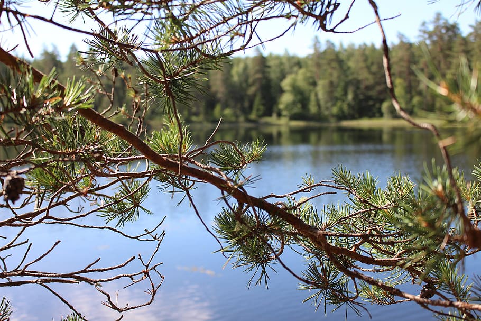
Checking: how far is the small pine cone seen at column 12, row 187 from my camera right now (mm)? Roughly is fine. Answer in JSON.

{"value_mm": 1036}

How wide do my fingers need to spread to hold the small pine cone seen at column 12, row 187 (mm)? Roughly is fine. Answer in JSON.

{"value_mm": 32}

